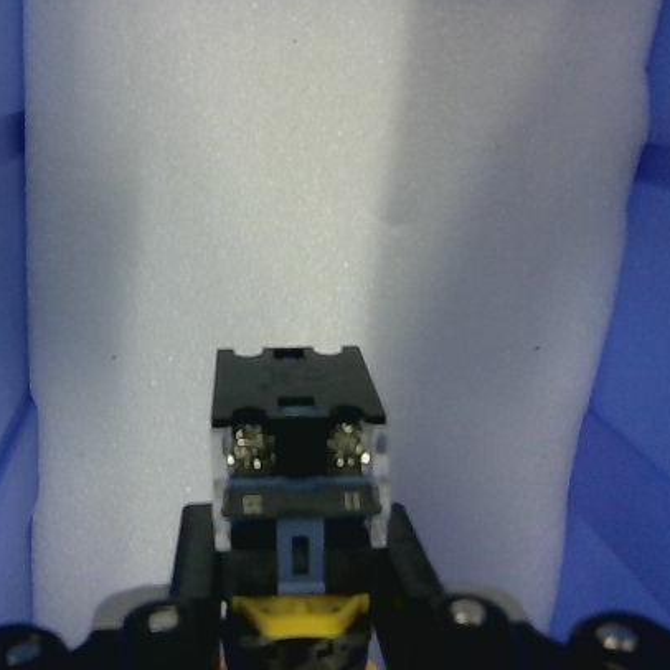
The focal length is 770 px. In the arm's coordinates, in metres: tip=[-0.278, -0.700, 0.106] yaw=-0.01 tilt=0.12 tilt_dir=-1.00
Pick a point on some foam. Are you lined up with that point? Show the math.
Foam: pixel (329, 134)
Where the gripper would land: (292, 550)
Offset right in the picture ≈ 0.021 m
Offset up in the picture ≈ 0.082 m
Picture right, in the arm's axes = (cos(yaw), sin(yaw)) = (cos(-0.01), sin(-0.01)) = (1.000, -0.010)
Picture up, in the arm's axes = (-sin(yaw), cos(yaw)) = (0.010, 1.000)
Move = offset right · picture right + offset up · picture up = 0.021 · (1.000, -0.010) + 0.082 · (0.010, 1.000) = (0.022, 0.082) m
Target = tip + move = (-0.278, -0.700) + (0.022, 0.082) = (-0.256, -0.618) m
Distance to move = √(0.022² + 0.082²) = 0.085 m
Lined up (within 0.02 m)? 0.085 ≥ 0.02, so no
